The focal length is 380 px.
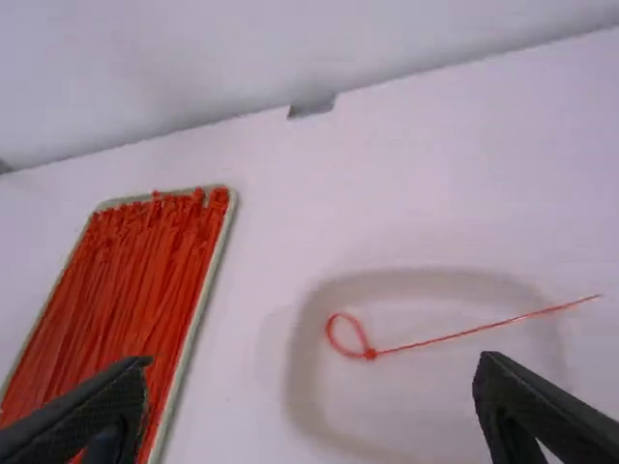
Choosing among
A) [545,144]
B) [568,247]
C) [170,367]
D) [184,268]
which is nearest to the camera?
[568,247]

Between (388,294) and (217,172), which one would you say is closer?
(388,294)

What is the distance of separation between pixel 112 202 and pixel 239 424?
39.4 cm

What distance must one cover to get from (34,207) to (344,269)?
24.35 inches

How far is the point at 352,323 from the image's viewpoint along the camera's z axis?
1.053ft

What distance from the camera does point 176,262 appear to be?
429mm

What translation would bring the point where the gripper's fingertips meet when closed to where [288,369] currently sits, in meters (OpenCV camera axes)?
(-0.018, 0.067, 0.195)

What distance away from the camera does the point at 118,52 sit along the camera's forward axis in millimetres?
514

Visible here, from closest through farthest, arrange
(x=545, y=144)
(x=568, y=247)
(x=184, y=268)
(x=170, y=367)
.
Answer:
1. (x=568, y=247)
2. (x=545, y=144)
3. (x=170, y=367)
4. (x=184, y=268)

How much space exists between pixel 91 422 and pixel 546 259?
308 millimetres

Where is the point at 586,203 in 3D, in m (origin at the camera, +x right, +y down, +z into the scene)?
(0.216, -0.026, 0.294)

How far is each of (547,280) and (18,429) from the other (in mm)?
310

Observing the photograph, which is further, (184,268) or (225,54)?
(225,54)

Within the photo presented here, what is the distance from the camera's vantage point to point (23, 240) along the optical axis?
0.624 m

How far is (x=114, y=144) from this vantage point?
69.0cm

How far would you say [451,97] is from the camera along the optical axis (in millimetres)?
410

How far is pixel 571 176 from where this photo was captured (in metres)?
0.311

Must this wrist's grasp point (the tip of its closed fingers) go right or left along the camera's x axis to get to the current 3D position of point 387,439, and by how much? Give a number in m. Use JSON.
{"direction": "right", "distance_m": 0.053}

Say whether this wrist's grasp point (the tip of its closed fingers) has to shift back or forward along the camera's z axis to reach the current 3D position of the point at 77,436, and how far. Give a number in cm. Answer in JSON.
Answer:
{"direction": "back", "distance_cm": 2.6}

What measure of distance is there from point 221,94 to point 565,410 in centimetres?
56.6

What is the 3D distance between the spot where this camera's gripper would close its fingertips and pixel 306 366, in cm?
21.6

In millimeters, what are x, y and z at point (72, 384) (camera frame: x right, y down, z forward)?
(-257, 159, 404)

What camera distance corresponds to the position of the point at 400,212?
36.1 cm

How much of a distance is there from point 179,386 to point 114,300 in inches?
5.75

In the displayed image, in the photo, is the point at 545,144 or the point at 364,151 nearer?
the point at 545,144

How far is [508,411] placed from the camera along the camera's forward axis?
0.262ft

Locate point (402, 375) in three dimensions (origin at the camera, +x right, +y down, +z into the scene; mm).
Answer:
(69, 105, 284)
